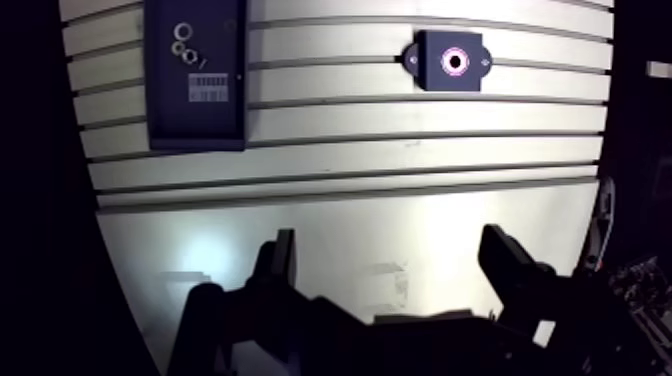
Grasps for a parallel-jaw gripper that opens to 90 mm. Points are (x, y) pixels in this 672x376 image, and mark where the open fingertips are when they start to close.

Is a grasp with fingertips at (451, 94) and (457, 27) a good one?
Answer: Yes

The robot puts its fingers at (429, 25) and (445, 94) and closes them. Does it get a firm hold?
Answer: Yes

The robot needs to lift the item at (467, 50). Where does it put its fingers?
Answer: [[447, 95], [450, 25]]

